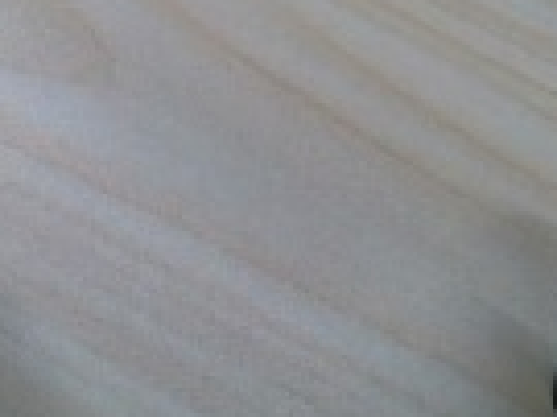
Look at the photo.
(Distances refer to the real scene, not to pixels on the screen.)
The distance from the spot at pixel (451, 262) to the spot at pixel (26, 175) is 6 cm.
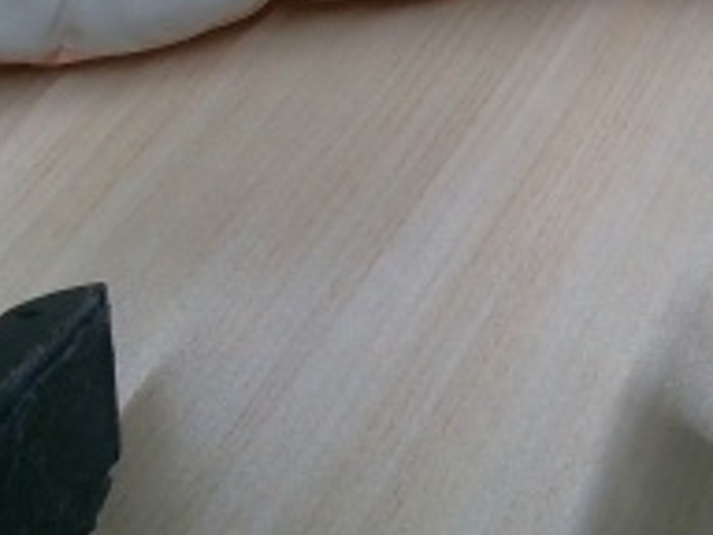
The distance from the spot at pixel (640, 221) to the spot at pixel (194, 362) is 7 cm.
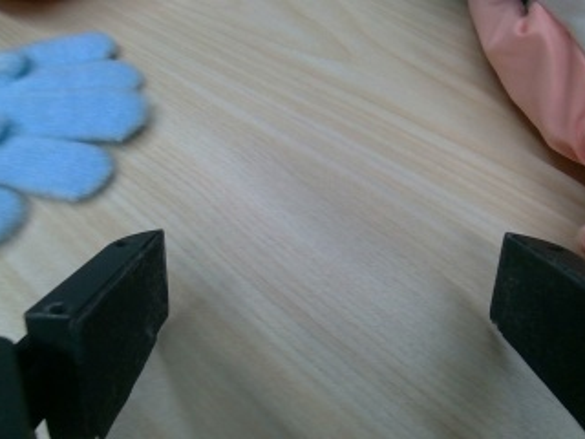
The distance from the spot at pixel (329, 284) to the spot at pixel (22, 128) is 11 cm.
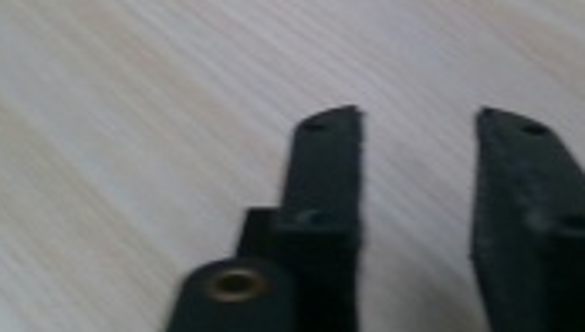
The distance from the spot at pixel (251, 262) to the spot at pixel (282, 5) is 9 cm.
